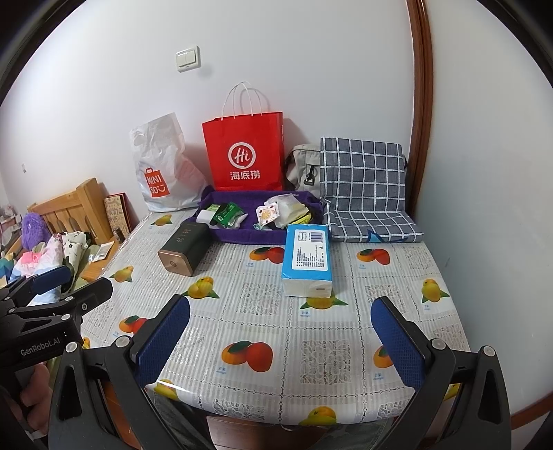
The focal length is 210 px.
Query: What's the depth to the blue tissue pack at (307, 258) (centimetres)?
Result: 39.4 cm
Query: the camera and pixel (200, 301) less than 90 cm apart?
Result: Yes
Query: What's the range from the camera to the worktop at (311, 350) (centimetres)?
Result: 30.6 cm
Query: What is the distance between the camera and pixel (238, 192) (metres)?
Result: 0.672 m
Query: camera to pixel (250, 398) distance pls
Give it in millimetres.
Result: 244 mm
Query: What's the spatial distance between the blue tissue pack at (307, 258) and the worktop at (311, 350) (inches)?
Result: 6.6 in
